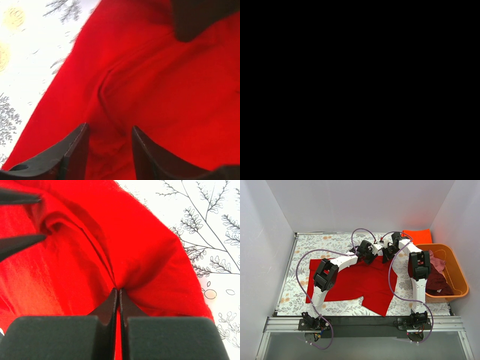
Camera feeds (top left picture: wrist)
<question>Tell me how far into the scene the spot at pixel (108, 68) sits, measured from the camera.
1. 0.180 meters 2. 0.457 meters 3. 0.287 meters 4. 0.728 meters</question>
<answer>1. 0.180 meters</answer>
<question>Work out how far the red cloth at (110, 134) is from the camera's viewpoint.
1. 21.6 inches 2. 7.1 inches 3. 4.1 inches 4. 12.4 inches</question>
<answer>2. 7.1 inches</answer>
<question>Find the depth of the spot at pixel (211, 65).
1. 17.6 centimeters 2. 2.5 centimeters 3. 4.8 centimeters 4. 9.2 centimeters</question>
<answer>1. 17.6 centimeters</answer>
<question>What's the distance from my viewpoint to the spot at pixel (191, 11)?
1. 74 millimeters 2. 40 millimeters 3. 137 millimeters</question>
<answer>3. 137 millimeters</answer>
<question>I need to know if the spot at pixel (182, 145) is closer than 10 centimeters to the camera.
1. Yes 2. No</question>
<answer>2. No</answer>
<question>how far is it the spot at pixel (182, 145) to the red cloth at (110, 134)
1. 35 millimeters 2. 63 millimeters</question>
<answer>2. 63 millimeters</answer>
